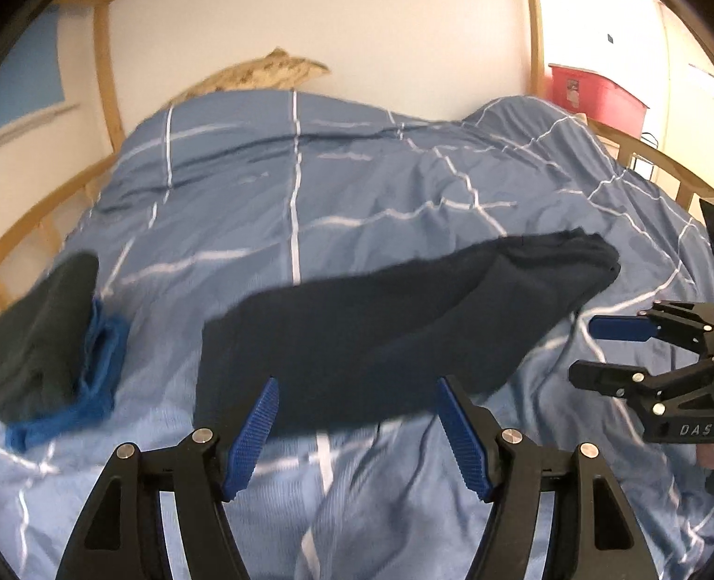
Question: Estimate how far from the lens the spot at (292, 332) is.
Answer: Roughly 22.5 cm

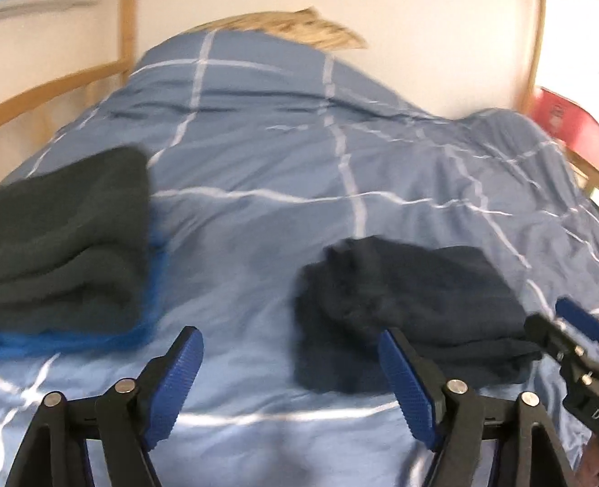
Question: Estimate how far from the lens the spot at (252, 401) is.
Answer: Roughly 17.6 cm

